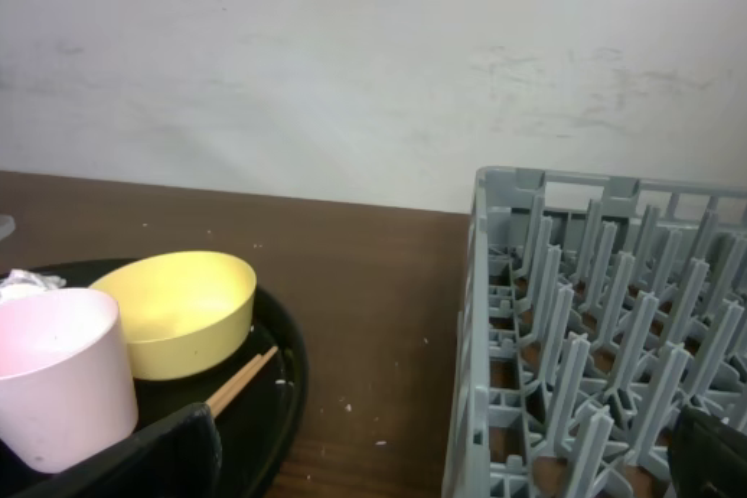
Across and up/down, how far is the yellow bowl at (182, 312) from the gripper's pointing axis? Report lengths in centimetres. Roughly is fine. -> 22 cm left and 13 cm down
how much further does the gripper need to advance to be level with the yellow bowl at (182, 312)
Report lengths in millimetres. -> approximately 266 mm
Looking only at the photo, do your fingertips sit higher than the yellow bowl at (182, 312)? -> no
